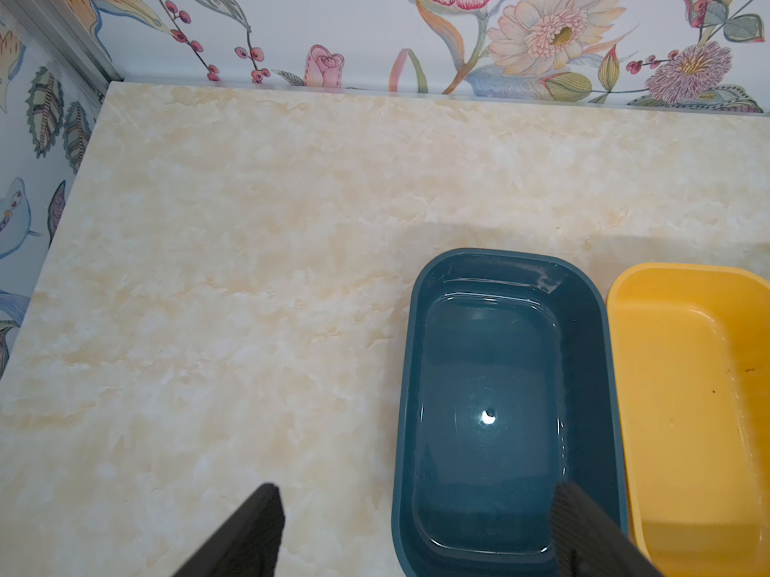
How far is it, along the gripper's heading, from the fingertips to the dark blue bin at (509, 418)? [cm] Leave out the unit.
18.8
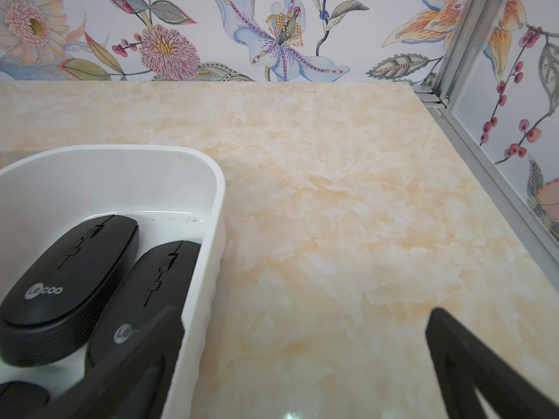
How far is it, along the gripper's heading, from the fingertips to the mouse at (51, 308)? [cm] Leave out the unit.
4.0
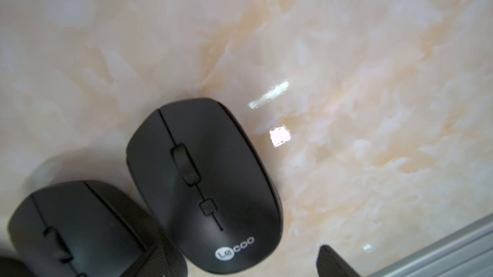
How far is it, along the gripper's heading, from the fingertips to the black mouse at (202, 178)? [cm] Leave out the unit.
0.5
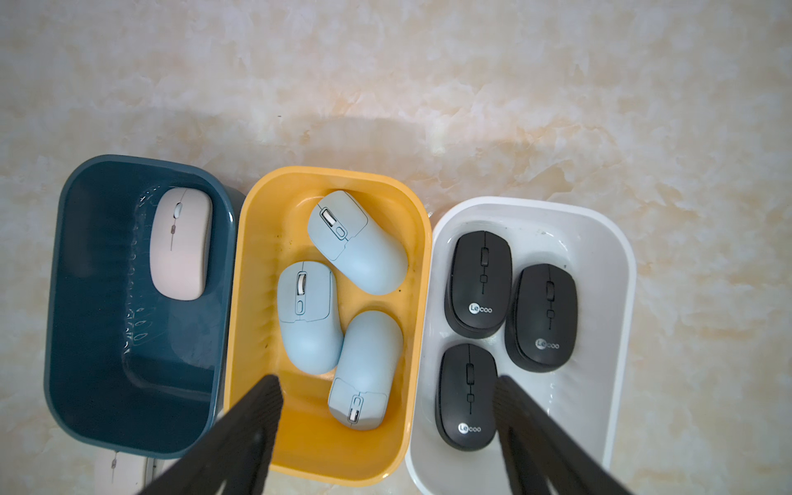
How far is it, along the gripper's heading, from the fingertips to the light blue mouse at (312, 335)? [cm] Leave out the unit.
13.0
